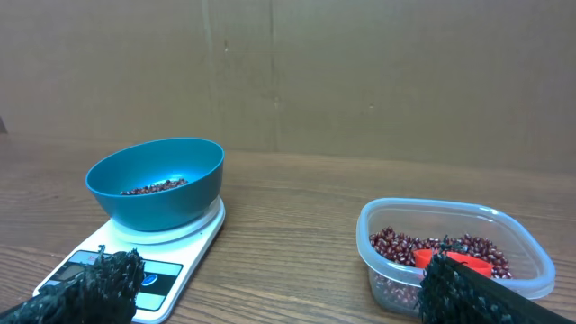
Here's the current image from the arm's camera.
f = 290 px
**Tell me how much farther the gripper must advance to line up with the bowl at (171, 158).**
33.8 centimeters.

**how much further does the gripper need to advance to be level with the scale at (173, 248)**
19.7 centimeters.

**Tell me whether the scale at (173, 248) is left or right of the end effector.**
Left.

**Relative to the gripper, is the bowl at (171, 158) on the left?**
Yes.

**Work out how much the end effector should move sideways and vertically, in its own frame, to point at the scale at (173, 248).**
13.4 centimeters to the left / 16.7 centimeters down.

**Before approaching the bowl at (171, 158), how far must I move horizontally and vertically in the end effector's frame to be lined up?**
17.9 centimeters to the left / 11.4 centimeters down.

